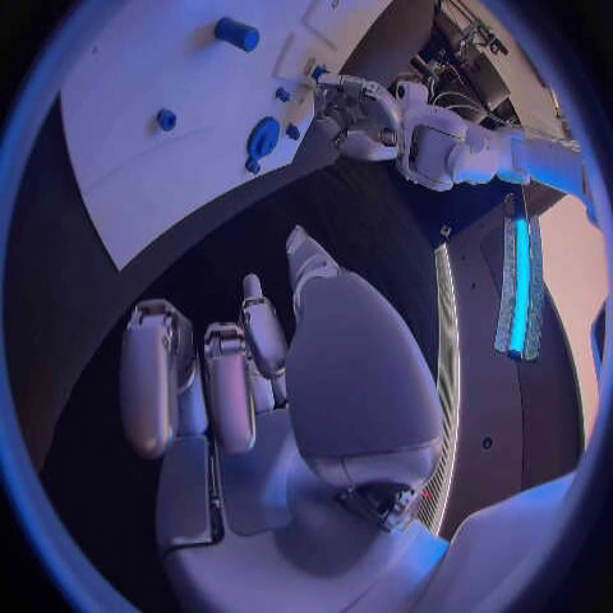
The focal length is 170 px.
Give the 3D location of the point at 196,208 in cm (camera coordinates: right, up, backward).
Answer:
(-15.7, 11.7, -21.5)

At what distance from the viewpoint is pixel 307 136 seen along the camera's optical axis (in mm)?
331

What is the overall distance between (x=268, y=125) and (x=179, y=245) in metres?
0.212

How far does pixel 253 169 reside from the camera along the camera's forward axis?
248mm

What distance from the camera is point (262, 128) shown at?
0.630 feet

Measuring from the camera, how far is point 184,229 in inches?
9.23

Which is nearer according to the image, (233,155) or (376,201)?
(233,155)

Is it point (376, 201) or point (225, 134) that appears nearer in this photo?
point (225, 134)

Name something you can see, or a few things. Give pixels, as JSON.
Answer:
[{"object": "vertical blue light strip", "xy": [520, 287]}]

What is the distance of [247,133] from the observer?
0.189 meters

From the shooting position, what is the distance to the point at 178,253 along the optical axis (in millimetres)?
258

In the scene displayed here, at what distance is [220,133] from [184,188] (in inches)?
2.73

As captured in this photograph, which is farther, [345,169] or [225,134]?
[345,169]

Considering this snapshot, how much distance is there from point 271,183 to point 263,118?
0.663ft

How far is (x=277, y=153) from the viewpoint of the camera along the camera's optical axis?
0.297m

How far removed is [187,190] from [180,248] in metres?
0.111

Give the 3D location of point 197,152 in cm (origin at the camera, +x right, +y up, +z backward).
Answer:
(-11.8, 14.0, -14.6)

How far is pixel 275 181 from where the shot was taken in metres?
0.401
